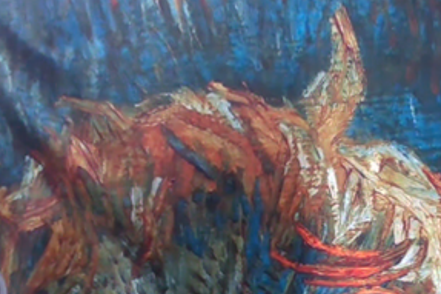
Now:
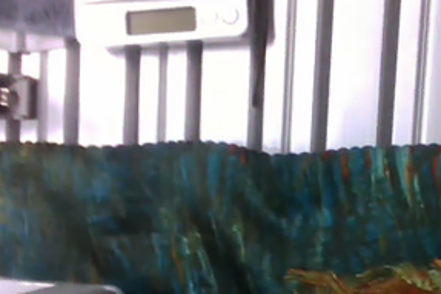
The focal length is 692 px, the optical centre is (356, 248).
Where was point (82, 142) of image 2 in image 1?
out of view
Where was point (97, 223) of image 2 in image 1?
out of view
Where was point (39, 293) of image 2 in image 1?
out of view
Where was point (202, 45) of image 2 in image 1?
out of view
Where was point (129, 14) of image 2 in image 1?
out of view
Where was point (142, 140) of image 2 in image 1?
out of view
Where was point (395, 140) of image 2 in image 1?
out of view
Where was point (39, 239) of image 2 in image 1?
out of view
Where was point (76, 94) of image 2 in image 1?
out of view
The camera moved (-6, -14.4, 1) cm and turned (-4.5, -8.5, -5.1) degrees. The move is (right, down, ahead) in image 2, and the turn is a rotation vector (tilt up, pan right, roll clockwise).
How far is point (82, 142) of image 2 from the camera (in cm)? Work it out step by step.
Match in image 1: out of view, so can't triangulate
Depth ≈ 43.4 cm
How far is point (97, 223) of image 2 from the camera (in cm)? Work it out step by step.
Match in image 1: out of view, so can't triangulate
Depth ≈ 43.5 cm
